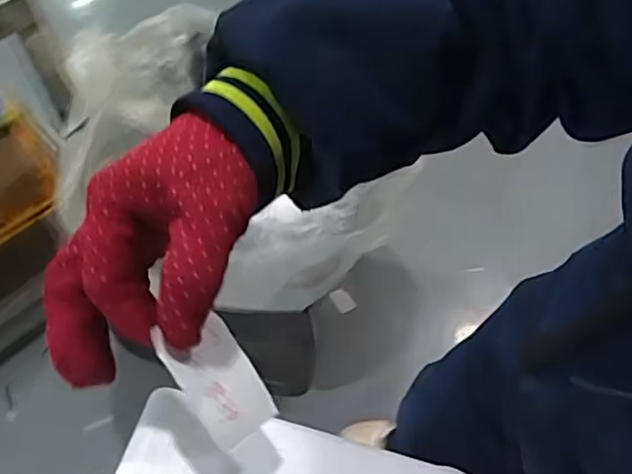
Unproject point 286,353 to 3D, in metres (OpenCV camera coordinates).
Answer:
(-0.052, 0.204, 1.083)

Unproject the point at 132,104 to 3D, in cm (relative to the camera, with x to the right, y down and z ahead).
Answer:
(-27.9, -20.2, 93.9)

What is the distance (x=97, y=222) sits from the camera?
0.857 feet

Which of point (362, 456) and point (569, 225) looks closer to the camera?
point (362, 456)

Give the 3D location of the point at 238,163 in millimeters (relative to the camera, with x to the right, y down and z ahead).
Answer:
(-34, -32, 269)

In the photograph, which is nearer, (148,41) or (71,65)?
(71,65)

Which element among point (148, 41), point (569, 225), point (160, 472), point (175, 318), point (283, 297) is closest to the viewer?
point (175, 318)

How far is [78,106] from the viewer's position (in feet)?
2.925

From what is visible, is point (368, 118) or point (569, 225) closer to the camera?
point (368, 118)

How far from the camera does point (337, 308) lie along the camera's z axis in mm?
1377

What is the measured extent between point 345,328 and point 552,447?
0.945 meters

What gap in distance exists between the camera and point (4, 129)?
3.944 feet

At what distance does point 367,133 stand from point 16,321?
116.9 centimetres

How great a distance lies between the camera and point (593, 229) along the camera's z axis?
135.1 cm

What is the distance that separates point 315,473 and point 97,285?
0.137 m

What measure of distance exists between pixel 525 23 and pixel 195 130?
0.556 feet

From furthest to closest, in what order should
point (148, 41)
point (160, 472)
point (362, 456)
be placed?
1. point (148, 41)
2. point (362, 456)
3. point (160, 472)

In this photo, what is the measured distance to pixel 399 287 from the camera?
1.390 meters

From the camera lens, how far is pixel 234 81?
289 mm

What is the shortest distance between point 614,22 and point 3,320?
4.120 feet

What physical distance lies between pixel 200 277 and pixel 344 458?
0.124 m

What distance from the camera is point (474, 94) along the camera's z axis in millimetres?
313

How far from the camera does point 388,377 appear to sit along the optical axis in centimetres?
139.0
